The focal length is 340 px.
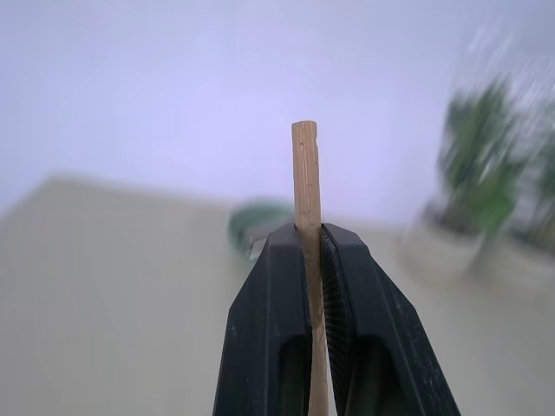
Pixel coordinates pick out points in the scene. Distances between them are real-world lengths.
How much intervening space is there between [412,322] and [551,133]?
0.478 metres

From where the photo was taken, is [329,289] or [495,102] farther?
[495,102]

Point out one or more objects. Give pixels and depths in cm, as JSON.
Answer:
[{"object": "chopstick", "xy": [305, 174], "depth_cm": 9.7}]

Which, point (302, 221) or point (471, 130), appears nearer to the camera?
point (302, 221)

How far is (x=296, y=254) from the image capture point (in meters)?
0.074

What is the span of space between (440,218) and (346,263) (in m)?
0.460

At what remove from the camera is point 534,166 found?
1.396 ft

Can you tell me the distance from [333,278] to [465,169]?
0.442 m

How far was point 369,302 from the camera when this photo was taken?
0.211ft

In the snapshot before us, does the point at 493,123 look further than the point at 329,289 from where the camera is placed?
Yes

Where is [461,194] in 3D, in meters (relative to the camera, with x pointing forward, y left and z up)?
(0.455, -0.247, 0.021)

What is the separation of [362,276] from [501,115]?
46.4 centimetres

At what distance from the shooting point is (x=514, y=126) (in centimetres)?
41.9

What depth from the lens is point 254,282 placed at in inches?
2.72

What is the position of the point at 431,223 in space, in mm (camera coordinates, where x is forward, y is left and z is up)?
(483, -218, -19)

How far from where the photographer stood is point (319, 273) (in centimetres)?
9.1

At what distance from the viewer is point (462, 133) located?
43.5 centimetres

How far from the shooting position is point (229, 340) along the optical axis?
0.061 m
